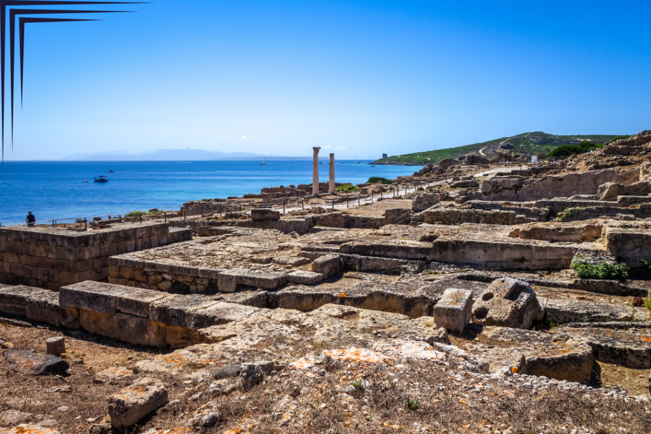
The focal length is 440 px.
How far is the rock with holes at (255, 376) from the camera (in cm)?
380.1
